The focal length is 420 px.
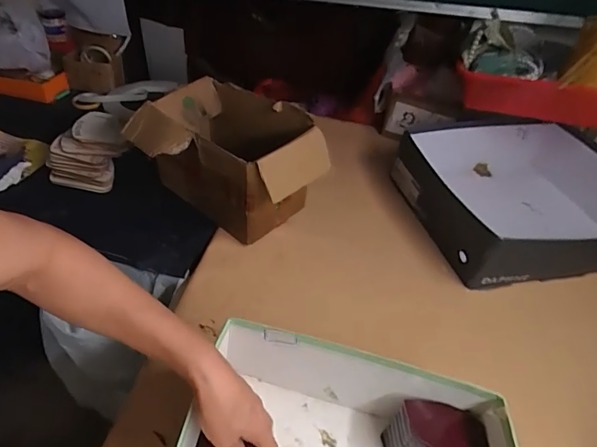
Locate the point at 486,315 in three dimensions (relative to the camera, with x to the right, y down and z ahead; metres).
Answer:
(0.287, 0.143, 0.729)

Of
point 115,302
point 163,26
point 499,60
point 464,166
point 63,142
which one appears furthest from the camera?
point 163,26

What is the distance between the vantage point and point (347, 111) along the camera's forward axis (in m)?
1.131

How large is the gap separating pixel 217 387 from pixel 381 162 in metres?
0.705

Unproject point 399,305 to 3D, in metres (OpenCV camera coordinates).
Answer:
(0.153, 0.129, 0.709)

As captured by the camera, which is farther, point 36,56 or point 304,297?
point 36,56

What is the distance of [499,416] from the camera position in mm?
466

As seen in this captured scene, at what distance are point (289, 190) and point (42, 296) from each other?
14.87 inches

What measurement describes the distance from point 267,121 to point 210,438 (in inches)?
20.35

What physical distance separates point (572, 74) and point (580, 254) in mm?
290

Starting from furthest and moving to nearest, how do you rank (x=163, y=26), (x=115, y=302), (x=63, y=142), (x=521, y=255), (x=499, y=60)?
1. (x=163, y=26)
2. (x=499, y=60)
3. (x=63, y=142)
4. (x=521, y=255)
5. (x=115, y=302)

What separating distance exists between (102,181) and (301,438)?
0.573 metres

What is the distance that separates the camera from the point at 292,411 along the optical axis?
0.535 m

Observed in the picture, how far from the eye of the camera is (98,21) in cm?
102.9

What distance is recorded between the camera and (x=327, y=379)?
1.751 ft

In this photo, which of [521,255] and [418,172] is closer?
[521,255]

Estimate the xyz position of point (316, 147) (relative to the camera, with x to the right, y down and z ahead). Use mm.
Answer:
(23, -115, 642)

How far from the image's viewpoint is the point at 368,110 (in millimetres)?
1100

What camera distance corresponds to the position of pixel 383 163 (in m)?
0.968

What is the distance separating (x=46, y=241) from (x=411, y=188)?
2.208 feet

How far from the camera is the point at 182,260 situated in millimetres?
692

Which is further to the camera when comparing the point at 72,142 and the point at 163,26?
the point at 163,26

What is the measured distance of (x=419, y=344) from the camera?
2.246 ft
